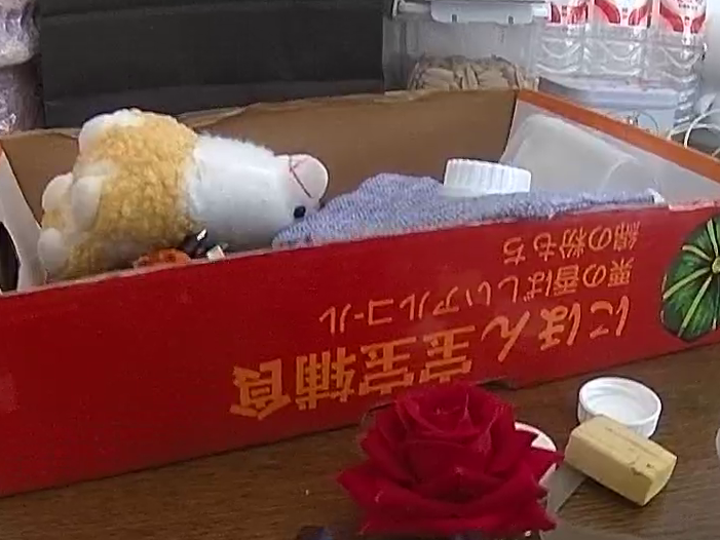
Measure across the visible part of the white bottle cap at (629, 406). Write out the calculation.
Actual size ≈ 3.1 cm
Endpoints: (578, 393), (661, 415)
Apparent size = √((661 − 578)² + (415 − 393)²) = 86 px
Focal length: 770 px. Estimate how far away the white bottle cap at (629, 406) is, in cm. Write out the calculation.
Distance from the camera = focal length × actual size ÷ apparent size = 770 × 3.1 ÷ 86 = 27.8 cm
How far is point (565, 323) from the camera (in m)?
0.278
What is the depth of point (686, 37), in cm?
62.5
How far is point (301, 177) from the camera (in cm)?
33.4
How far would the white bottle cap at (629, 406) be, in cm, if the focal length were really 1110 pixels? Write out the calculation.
Distance from the camera = focal length × actual size ÷ apparent size = 1110 × 3.1 ÷ 86 = 40.0 cm
